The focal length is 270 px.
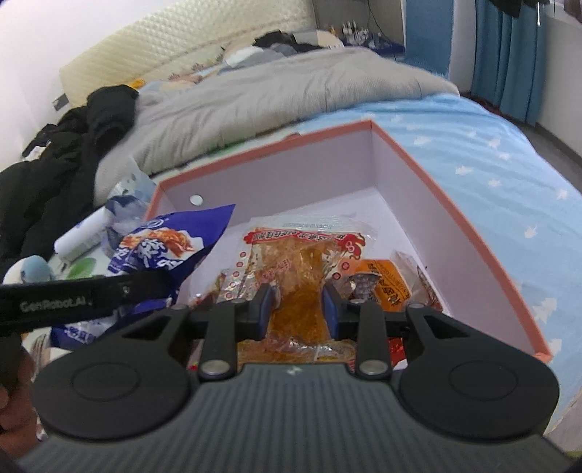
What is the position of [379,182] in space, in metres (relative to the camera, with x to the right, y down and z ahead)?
(0.123, -0.064, 0.379)

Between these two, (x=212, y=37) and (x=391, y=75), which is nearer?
(x=391, y=75)

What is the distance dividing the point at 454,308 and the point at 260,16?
1.827 metres

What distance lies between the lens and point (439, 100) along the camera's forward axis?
0.553 meters

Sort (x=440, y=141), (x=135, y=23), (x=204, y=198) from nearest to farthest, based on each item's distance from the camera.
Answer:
(x=204, y=198)
(x=440, y=141)
(x=135, y=23)

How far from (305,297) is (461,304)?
17.4 cm

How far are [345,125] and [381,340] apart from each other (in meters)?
0.313

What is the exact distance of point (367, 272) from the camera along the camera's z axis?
0.760 ft

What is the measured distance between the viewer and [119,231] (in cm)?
32.3

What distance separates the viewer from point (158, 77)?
1.400m

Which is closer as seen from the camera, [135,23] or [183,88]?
[183,88]

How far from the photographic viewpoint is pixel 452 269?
0.221 m

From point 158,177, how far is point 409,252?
0.548 meters

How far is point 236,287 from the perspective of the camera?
14.9cm

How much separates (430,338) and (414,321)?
12 mm

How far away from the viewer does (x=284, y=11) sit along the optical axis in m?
1.337

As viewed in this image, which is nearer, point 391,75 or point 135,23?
point 391,75

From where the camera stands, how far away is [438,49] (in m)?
1.080

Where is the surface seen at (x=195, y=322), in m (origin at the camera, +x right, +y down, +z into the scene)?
(-0.034, 0.033, 0.083)

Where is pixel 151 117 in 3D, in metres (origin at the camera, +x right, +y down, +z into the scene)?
(-0.393, -0.298, 0.625)

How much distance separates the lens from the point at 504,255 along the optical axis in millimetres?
270

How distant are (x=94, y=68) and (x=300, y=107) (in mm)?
1661

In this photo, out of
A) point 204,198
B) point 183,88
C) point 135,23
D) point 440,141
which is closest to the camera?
point 204,198
